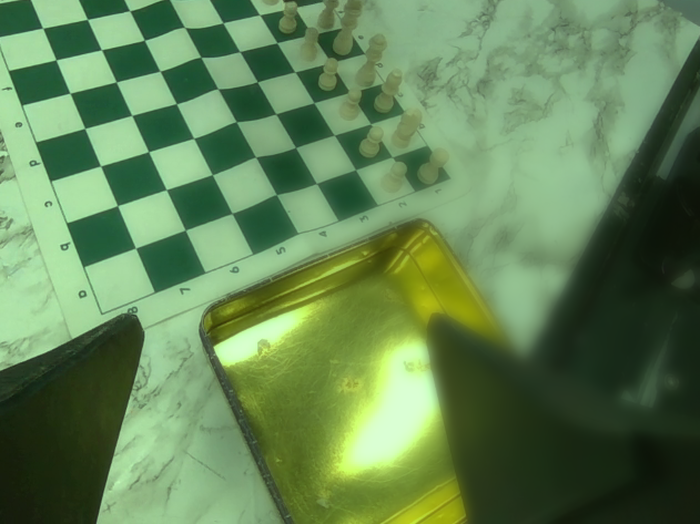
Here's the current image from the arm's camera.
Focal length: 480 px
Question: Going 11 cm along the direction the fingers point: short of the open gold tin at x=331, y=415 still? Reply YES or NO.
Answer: NO

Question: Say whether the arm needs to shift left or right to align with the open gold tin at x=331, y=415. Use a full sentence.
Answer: Relative to the gripper, the open gold tin at x=331, y=415 is on the right.

